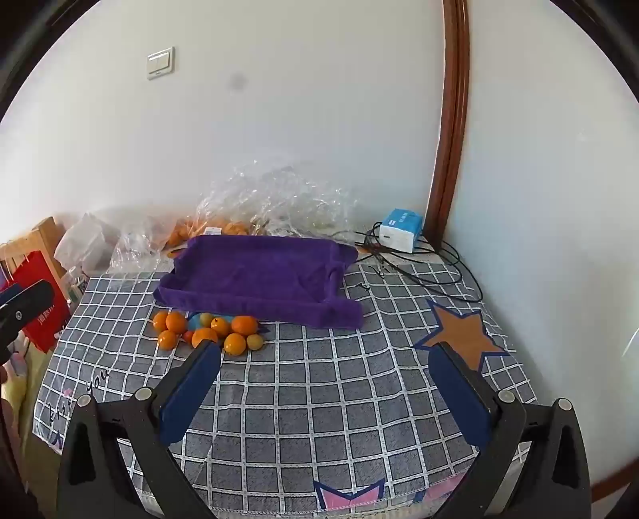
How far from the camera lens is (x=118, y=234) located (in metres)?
0.634

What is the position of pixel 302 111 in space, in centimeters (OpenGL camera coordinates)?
(-5.4, 40.6, -52.8)

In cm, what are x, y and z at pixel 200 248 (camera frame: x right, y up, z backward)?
(-28.9, 5.4, -52.5)

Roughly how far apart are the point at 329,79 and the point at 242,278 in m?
0.529

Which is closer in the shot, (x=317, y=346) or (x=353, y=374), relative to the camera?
(x=353, y=374)

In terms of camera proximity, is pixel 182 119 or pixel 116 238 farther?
pixel 116 238

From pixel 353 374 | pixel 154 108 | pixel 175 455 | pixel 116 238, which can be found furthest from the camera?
pixel 116 238

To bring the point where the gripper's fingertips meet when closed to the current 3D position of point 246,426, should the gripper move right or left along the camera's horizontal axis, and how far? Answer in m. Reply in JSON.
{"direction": "left", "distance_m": 0.097}

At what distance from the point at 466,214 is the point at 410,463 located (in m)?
0.600

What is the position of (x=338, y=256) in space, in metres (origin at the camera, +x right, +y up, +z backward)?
(0.031, 0.033, -0.516)

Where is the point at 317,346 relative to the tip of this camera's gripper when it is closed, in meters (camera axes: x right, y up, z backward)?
(-0.011, -0.076, -0.231)

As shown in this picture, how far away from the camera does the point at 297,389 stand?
11.88 inches

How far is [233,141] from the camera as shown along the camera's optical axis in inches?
21.67

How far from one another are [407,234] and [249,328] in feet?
1.346

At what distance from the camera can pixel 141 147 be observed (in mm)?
502

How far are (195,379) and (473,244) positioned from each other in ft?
2.158

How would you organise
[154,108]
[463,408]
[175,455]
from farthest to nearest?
[154,108]
[175,455]
[463,408]

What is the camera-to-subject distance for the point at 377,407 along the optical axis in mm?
277

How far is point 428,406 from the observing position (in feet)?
0.883

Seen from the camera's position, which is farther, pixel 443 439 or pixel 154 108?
pixel 154 108

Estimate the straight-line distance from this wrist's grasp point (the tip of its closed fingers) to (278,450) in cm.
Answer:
20.9

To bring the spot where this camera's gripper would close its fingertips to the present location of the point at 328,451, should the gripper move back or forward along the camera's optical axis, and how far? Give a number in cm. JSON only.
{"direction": "forward", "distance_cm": 10.5}

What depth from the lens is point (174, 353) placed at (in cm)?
32.0

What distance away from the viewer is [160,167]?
1.802 ft

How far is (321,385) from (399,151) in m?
0.613

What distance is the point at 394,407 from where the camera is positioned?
0.272m

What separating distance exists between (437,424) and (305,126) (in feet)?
2.211
